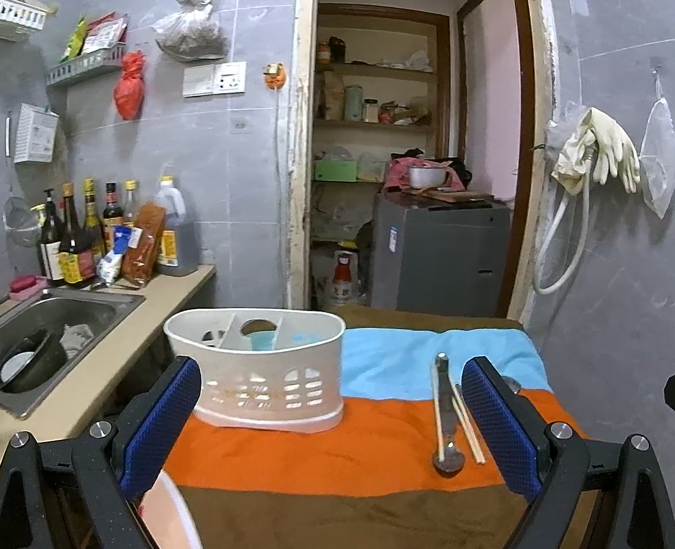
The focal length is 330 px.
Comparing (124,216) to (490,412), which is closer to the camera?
(490,412)

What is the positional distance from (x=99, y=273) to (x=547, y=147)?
4.146 feet

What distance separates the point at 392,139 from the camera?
2.03 m

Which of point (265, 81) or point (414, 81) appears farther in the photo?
point (414, 81)

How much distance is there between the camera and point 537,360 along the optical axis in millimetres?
483

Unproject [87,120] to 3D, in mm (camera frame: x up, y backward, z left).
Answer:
(465, -698, 753)

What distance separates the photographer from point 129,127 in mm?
721

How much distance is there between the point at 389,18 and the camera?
1639 mm

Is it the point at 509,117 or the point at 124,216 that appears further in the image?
the point at 509,117

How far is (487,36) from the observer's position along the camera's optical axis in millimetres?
1245

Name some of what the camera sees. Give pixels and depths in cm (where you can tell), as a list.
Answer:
- steel sink (59, 330)
- white caddy (268, 373): 30.1 cm

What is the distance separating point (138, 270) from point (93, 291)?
0.449 ft

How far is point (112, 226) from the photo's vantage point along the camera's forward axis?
2.462 feet

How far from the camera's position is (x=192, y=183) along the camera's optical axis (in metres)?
0.79

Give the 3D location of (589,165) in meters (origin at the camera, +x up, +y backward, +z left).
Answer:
(0.274, -0.622, -0.647)

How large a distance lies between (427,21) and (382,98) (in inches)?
26.10

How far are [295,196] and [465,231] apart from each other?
749 millimetres

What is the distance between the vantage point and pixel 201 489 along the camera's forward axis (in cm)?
25.6
